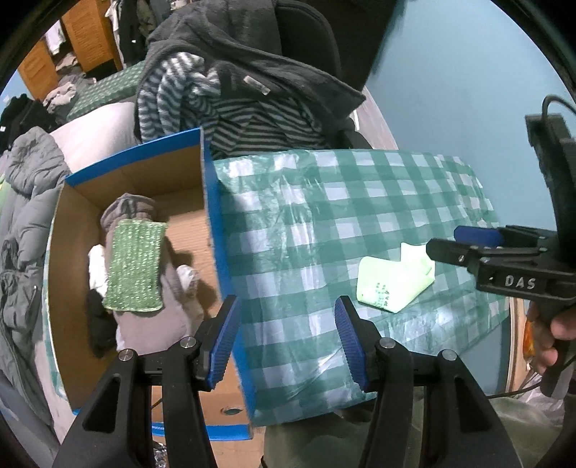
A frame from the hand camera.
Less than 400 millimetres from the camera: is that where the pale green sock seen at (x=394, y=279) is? Yes.
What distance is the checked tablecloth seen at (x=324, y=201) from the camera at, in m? 0.317 metres.
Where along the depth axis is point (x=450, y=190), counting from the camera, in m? 0.353 metres.
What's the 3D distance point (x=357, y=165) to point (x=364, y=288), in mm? 201 millimetres.
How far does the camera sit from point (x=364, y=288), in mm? 281 millimetres.
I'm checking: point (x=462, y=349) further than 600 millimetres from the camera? No.
